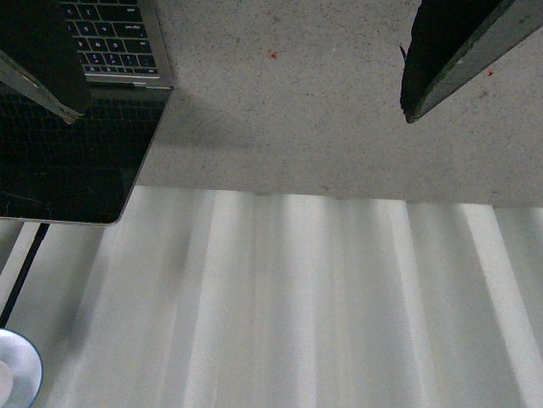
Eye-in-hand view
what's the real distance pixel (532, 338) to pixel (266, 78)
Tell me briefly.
Just about 52.4 centimeters.
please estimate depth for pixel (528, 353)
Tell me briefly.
Pixel (528, 353) sits about 53.5 centimeters away.
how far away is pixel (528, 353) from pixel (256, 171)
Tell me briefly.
Roughly 47.1 centimeters.
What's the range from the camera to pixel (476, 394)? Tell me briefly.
The camera is 53.2 centimeters from pixel (476, 394).
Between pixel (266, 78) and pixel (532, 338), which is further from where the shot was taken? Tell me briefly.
Probably pixel (532, 338).
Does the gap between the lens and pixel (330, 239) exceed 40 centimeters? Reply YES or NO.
YES
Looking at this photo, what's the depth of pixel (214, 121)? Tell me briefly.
It's roughly 51.1 centimeters from the lens.
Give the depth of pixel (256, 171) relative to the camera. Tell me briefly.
Depth: 61.0 centimeters.
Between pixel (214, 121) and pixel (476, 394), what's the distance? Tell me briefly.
About 52.0 centimeters.
